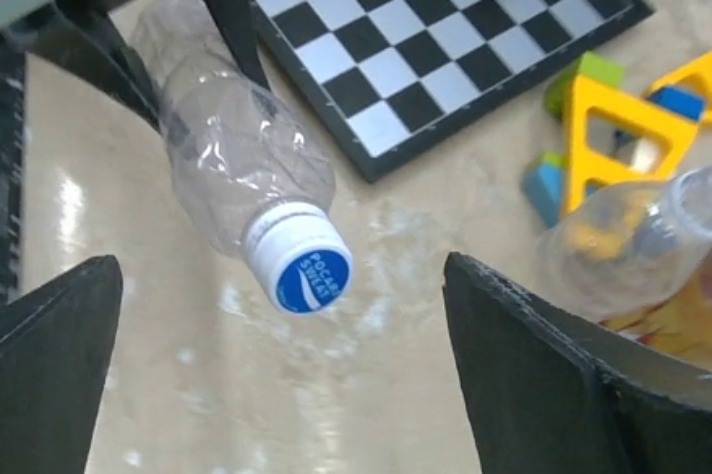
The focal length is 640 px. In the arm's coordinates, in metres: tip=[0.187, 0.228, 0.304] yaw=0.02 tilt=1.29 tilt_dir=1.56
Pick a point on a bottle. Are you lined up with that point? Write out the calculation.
Bottle: at (253, 179)
Spot straight below the gripper: (234, 401)
Error right in the image ≈ -0.004 m
Error up in the image ≈ 0.050 m
Image right, in the arm's axes = (cos(yaw), sin(yaw)) = (cos(0.02), sin(0.02)) = (1.000, 0.020)
Image up, in the arm's axes = (-sin(yaw), cos(yaw)) = (-0.020, 1.000)
Move = error right × image right + error up × image up = -0.004 × (1.000, 0.020) + 0.050 × (-0.020, 1.000) = (-0.005, 0.050) m
Goal = tip + move = (0.187, 0.228) + (-0.005, 0.050) = (0.182, 0.278) m
Length of the move = √((-0.005)² + 0.050²) = 0.050 m
Lined up (within 0.02 m)? 0.050 ≥ 0.02, so no
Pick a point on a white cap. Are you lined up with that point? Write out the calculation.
White cap: at (297, 255)
Spot straight below the gripper: (234, 401)
Error right in the image ≈ 0.009 m
Error up in the image ≈ 0.017 m
Image right, in the arm's axes = (cos(yaw), sin(yaw)) = (cos(0.02), sin(0.02)) = (1.000, 0.020)
Image up, in the arm's axes = (-sin(yaw), cos(yaw)) = (-0.020, 1.000)
Move = error right × image right + error up × image up = 0.009 × (1.000, 0.020) + 0.017 × (-0.020, 1.000) = (0.009, 0.017) m
Goal = tip + move = (0.187, 0.228) + (0.009, 0.017) = (0.196, 0.245) m
Length of the move = √(0.009² + 0.017²) = 0.019 m
Lined up (within 0.02 m)? 0.019 < 0.02, so yes
